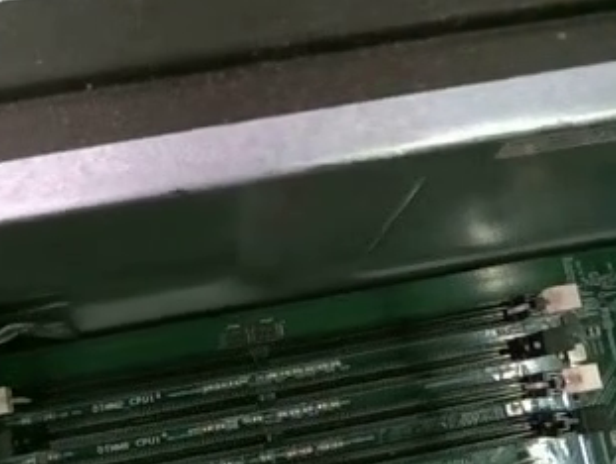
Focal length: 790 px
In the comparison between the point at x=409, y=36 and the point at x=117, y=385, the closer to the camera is the point at x=409, y=36.
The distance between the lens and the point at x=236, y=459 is 20.0 cm.
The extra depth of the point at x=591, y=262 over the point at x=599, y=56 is 15.2 cm.
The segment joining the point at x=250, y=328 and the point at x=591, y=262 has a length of 9.7 cm.
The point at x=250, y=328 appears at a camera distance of 20.8 cm.
